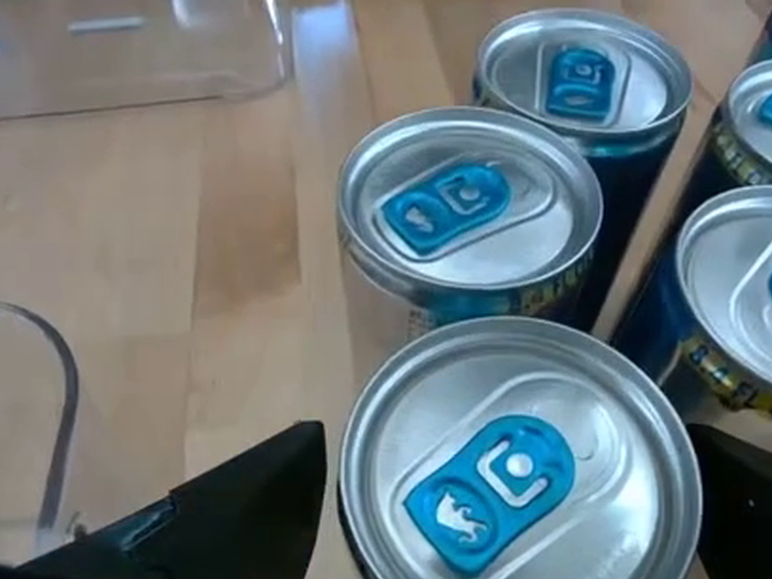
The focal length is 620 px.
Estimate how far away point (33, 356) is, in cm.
24.9
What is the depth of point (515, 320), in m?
0.10
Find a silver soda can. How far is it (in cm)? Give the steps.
Position in the image: (470, 199)
Opposite edges: (343, 257), (597, 188)
Apparent size = √((597 - 343)² + (257 - 188)²) = 263 px
True size ≈ 5.4 cm
Depth = focal length · true size / apparent size = 620 · 5.4 / 263 = 12.7 cm
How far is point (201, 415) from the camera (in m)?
0.24
